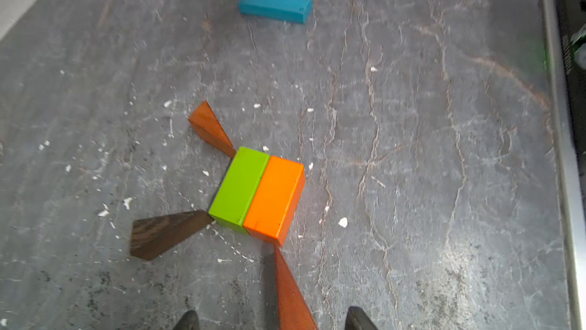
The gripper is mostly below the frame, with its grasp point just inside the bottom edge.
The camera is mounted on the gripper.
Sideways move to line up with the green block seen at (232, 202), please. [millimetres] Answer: 31 millimetres left.
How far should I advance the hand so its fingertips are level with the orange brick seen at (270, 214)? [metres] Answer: About 0.109 metres.
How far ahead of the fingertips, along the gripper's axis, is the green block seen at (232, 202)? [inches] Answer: About 4.8 inches.
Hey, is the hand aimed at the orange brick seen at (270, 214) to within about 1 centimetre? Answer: No.
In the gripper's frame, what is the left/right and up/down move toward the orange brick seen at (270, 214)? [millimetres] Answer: 1 millimetre left and 33 millimetres down.
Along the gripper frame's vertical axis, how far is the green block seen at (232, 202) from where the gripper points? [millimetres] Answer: It's 30 millimetres down.
